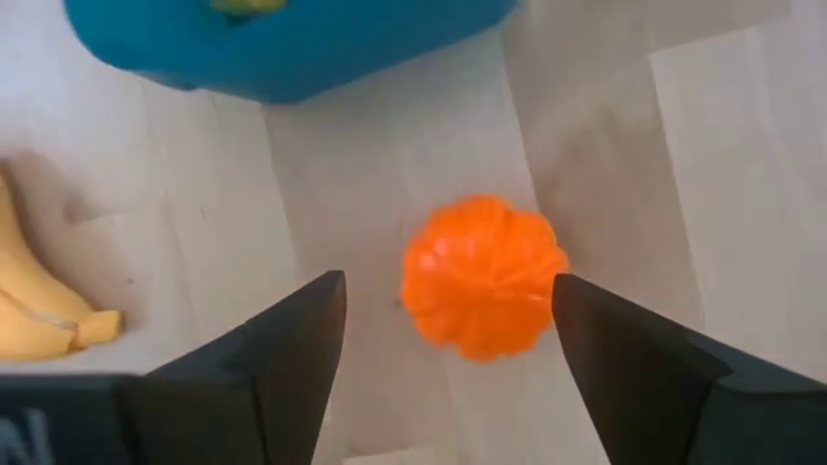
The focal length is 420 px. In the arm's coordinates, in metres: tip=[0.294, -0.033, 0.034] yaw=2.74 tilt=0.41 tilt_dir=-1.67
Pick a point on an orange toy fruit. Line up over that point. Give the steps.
Orange toy fruit: pixel (482, 274)
Where the gripper would land: (453, 296)
Gap right in the picture ≈ 0.008 m
Gap up in the picture ≈ 0.007 m
Picture right, in the arm's axes = (cos(yaw), sin(yaw)) = (cos(2.74), sin(2.74)) = (-0.920, 0.391)
Picture up, in the arm's axes = (-sin(yaw), cos(yaw)) = (-0.391, -0.920)
Move = gap right × picture right + gap up × picture up = 0.008 × (-0.920, 0.391) + 0.007 × (-0.391, -0.920) = (-0.010, -0.003) m
Goal = tip + move = (0.294, -0.033) + (-0.010, -0.003) = (0.284, -0.036) m
Length of the move = √((-0.010)² + (-0.003)²) = 0.010 m
Lined up already (within 0.02 m)? 0.010 < 0.02, so yes
